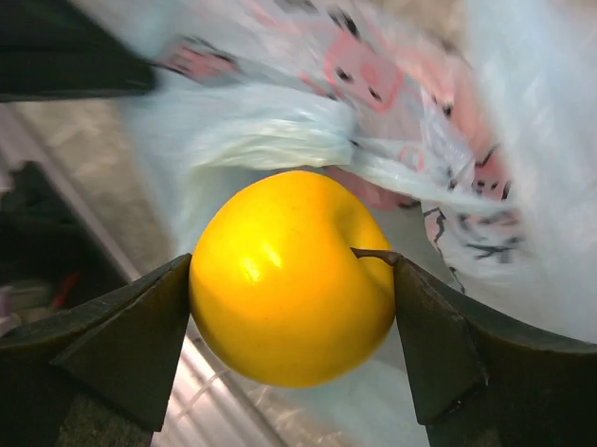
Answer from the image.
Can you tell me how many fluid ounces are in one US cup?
There are 8 US fluid ounces in one US cup.

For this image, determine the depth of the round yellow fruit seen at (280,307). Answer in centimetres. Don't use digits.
twelve centimetres

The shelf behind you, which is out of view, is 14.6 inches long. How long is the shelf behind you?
14.6 inches.

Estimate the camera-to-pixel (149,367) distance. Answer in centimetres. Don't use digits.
eleven centimetres

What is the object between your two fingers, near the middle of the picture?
It is a round, shiny yellow-orange fruit with a short stem.

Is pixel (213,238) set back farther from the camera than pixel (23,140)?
no

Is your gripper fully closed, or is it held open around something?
It is held partly open, gripping an object between its fingers.

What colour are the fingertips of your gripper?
Black.

